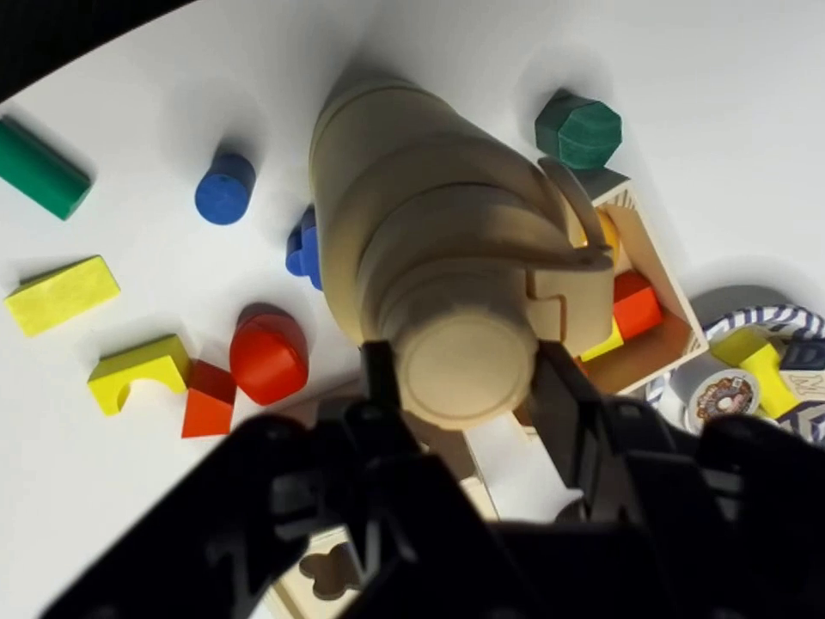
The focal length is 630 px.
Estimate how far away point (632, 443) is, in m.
0.114
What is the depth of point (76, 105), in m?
0.388
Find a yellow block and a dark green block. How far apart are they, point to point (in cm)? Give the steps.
Yellow block: pixel (54, 297), depth ≈ 42.8 cm
Dark green block: pixel (13, 153), depth ≈ 37.3 cm
Offset in the image plane ≈ 8.4 cm
Depth offset = 42.8 - 37.3 = 5.5 cm
Distance = sqrt(offset in the image plane^2 + depth offset^2) = sqrt(8.4^2 + 5.5^2) = 10.0 cm
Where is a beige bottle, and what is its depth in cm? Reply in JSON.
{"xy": [460, 280], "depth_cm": 16.4}
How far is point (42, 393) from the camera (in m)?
0.470
